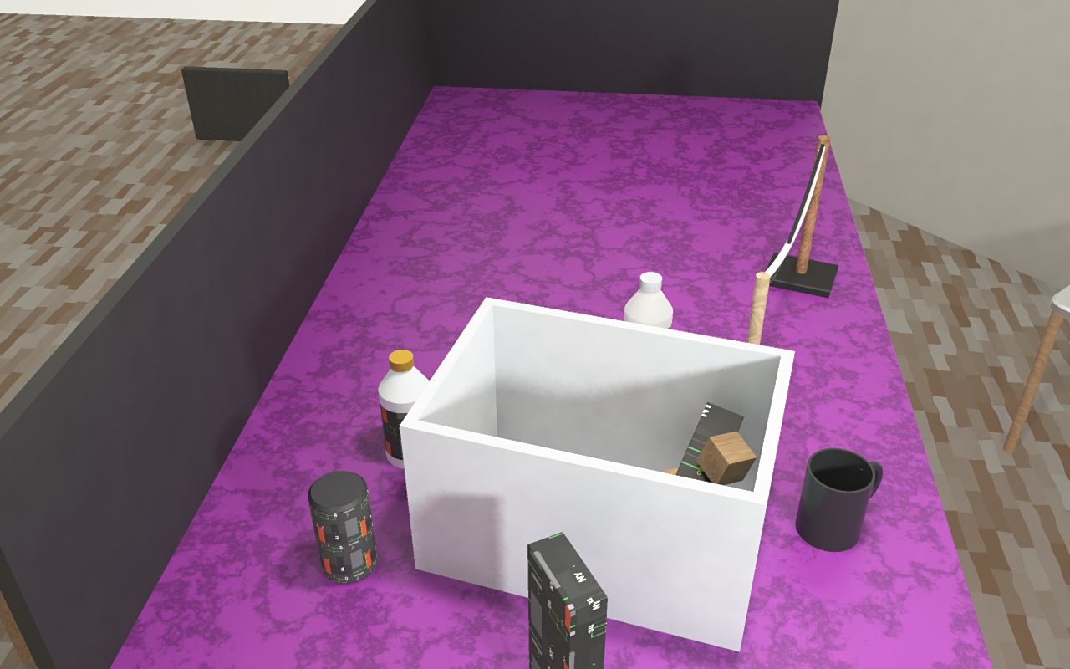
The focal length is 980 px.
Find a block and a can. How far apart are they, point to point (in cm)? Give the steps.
Block: at (726, 458), depth ≈ 104.8 cm
Can: at (343, 526), depth ≈ 107.6 cm
Gap in the image plane ≈ 42.3 cm
Depth gap = 107.6 - 104.8 = 2.8 cm
Straight-line distance = √(gap in the image plane² + depth gap²) = √(42.3² + 2.8²) = 42.4 cm
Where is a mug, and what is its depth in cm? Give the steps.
Position in the image: (833, 508)
Opposite edges: (815, 547), (852, 451)
Span in pixels = √((852 - 815)² + (547 - 451)²) = 103 px
Real span ≈ 12.3 cm
Distance from the camera = focal length · real span / span in pixels = 980 · 12.3 / 103 = 117.0 cm
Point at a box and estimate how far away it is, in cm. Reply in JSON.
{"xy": [563, 608], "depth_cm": 87.9}
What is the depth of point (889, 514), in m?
1.22
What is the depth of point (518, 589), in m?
1.11
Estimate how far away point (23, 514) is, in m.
0.87
